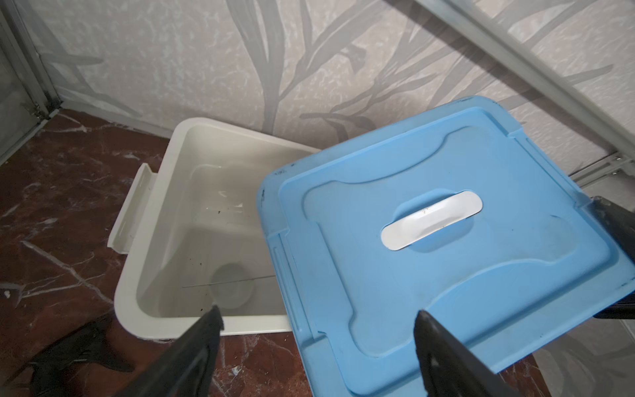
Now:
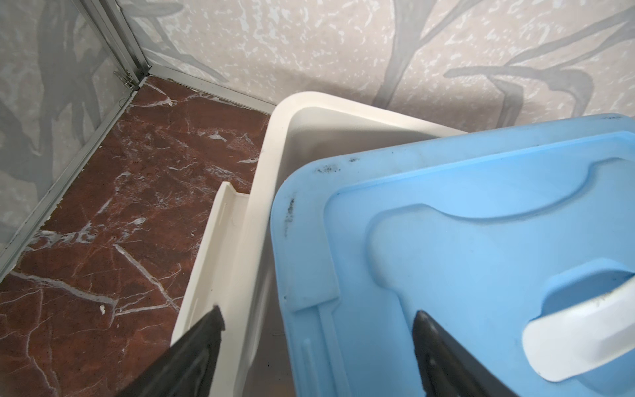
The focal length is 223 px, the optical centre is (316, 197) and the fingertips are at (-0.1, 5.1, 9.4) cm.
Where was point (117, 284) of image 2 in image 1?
[24, 272]
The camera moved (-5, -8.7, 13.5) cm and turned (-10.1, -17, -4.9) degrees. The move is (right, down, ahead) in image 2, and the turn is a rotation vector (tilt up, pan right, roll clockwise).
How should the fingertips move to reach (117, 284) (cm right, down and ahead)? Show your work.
In image 1: (24, 272)
Lens distortion: small
Without the rotation = (24, 272) rotated by (10.1, 17, 4.9) degrees = (159, 201)
Shift in y = 201 - 284 = -83 px
Pixels from centre = 201 - 197 = 4 px
Depth = (focal length * move down - pixels from centre * move ahead) / shift = (223 * (-8.7) - 4 * 13.5) / (-83) = (-1940.1 - 54) / (-83) = -1994.1 / (-83) = 24.0 cm
Right of the camera ≈ -21.5 cm
Down from the camera ≈ 8.7 cm
From the fingertips = (right, down, depth) - fingertips = (-21.5, 8.7, 24.0) - (-0.1, 5.1, 9.4) = (-21.4, 3.6, 14.6) cm
Between the fingers? no
